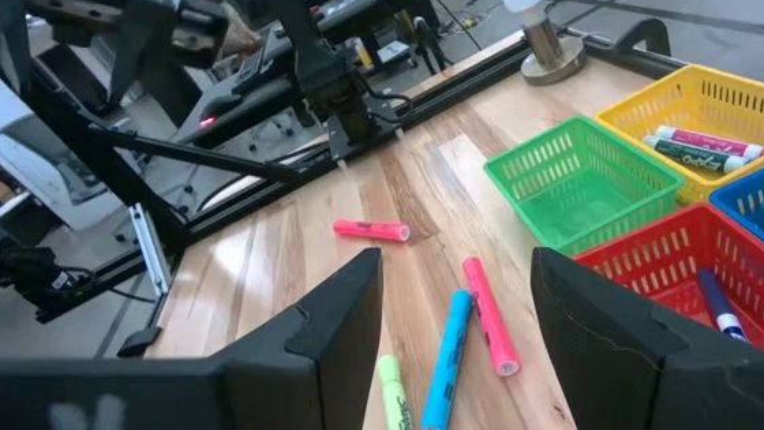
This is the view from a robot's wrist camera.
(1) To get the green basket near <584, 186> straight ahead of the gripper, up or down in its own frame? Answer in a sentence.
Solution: For pointing at the green basket near <584, 186>, the required vertical shift in gripper coordinates is down.
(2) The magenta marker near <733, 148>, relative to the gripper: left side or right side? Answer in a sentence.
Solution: To center on the magenta marker near <733, 148>, the arm must translate right.
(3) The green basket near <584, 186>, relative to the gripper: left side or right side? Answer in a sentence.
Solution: To center on the green basket near <584, 186>, the arm must translate right.
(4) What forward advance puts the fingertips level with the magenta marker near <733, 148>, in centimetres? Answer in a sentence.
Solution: The magenta marker near <733, 148> lies ahead of the gripper tips, along the gripper axis, by 26.4 centimetres.
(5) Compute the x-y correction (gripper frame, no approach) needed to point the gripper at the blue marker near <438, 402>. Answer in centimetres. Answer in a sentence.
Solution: The in-plane displacement from the gripper axis to the blue marker near <438, 402> amounts to 0.6 centimetres right and 19.7 centimetres down.
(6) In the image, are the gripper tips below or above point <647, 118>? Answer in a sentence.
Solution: In the image, the gripper tips are below point <647, 118>.
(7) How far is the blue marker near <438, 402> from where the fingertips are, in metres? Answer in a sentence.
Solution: Measured from the fingertips, the blue marker near <438, 402> is 0.243 metres away.
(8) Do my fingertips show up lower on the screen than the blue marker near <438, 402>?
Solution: No.
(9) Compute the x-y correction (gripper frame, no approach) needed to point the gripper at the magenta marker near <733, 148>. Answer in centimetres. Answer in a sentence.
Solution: To line the gripper up with the magenta marker near <733, 148> in its own frame, it should move 25.9 centimetres right and 4.5 centimetres down.
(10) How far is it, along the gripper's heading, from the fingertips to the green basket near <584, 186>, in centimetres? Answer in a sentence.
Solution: In the pointing direction, the distance still to close between the jaws and the green basket near <584, 186> is 32.0 centimetres.
